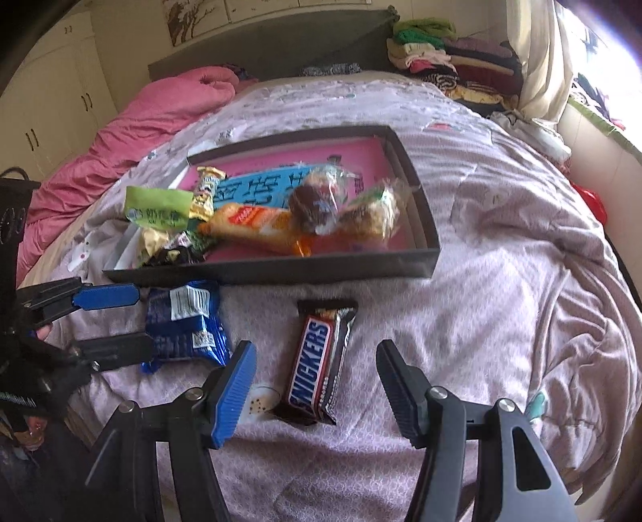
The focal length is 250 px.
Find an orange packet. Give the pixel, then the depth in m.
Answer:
(249,224), 0.178 m

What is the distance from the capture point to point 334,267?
150mm

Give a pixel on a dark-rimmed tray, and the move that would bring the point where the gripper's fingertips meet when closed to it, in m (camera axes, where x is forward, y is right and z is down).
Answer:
(280, 275), offset (0.031, -0.026, -0.040)

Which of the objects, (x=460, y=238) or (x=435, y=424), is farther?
(x=460, y=238)

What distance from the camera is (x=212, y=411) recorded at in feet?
0.223

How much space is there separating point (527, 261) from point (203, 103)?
98.9 centimetres

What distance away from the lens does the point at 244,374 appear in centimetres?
10.0

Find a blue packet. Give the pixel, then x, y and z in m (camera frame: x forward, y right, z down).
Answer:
(185, 321), at (0.144, -0.088, 0.027)

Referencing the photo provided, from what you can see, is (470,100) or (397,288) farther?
(470,100)

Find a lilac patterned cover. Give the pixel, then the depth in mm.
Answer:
[501,281], 145 mm

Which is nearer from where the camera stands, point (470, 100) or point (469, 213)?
point (469, 213)

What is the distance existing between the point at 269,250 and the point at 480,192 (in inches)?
8.09

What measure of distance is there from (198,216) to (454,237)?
0.243 m

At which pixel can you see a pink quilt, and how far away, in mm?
(140, 117), 476 mm

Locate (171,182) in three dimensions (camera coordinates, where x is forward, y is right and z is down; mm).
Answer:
(282, -207, -139)

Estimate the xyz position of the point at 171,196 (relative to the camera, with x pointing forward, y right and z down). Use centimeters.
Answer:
(19.7, -14.0, -8.1)

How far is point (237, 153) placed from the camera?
30.8 centimetres

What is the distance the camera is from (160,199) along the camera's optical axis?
0.192 metres

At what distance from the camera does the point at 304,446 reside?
0.354 feet

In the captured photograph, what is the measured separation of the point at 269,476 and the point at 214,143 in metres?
0.515

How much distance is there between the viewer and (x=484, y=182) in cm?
18.8

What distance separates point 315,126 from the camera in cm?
39.2
